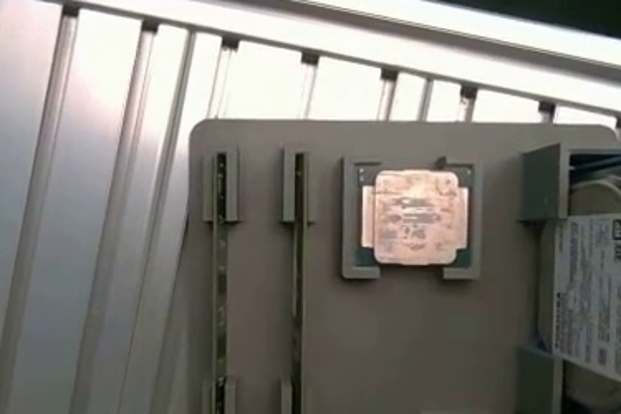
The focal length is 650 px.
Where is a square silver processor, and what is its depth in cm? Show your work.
Location: (418, 202)
Edges: (415, 171), (415, 265)
Size in pixels = 265 - 171 = 94 px
Real size ≈ 4.3 cm
Depth = focal length · real size / size in pixels = 650 · 4.3 / 94 = 29.7 cm
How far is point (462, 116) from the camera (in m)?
0.322
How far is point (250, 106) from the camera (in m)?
0.318
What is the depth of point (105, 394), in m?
0.324
